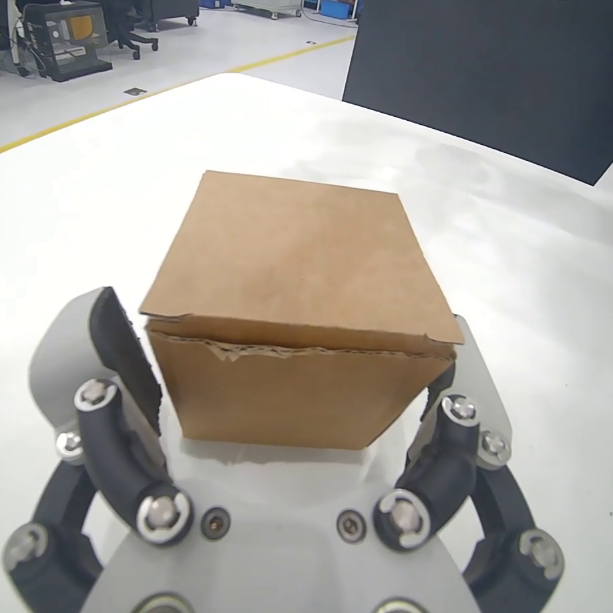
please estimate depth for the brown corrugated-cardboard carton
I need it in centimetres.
~8.9 centimetres
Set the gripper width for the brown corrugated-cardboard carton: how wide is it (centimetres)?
~8.6 centimetres
